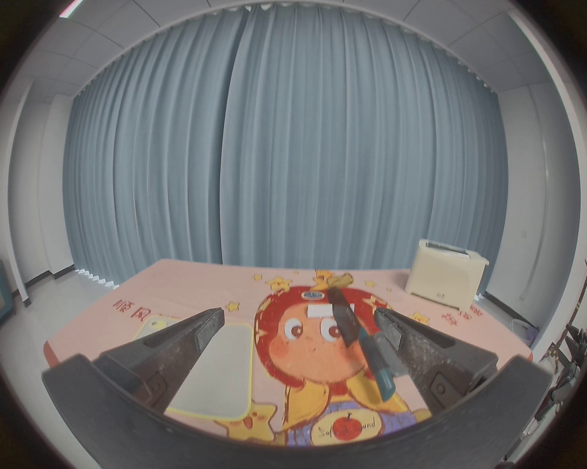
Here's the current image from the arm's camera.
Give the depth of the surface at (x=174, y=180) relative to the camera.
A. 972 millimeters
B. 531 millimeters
A
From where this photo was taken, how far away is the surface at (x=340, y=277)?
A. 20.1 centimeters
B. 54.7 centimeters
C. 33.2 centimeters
B
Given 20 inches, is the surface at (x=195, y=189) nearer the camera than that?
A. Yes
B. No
B
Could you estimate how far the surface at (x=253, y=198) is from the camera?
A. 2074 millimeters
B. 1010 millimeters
B
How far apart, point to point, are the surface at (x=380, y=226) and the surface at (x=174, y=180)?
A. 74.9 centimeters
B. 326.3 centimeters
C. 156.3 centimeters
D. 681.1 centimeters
C
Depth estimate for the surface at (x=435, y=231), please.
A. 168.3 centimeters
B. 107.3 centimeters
B
